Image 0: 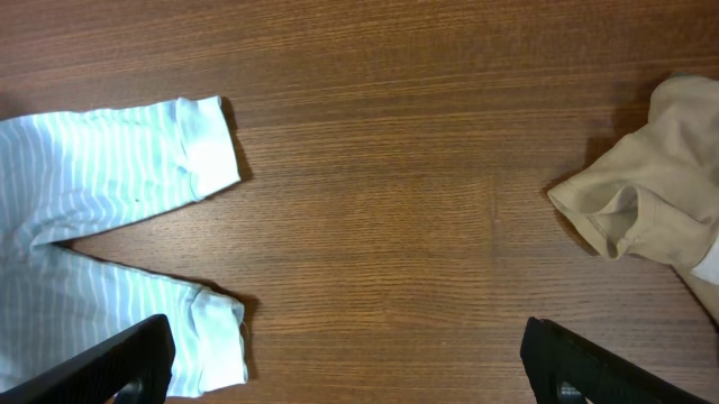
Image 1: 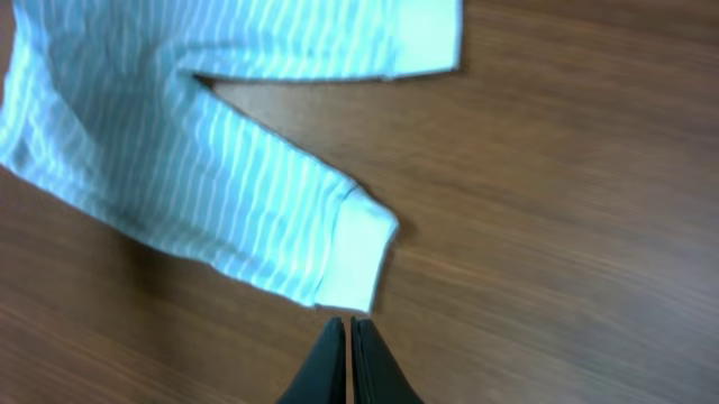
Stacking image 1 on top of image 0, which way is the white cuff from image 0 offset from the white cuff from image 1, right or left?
left

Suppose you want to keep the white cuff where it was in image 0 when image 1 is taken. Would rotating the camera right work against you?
no

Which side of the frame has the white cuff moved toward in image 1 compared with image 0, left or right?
right

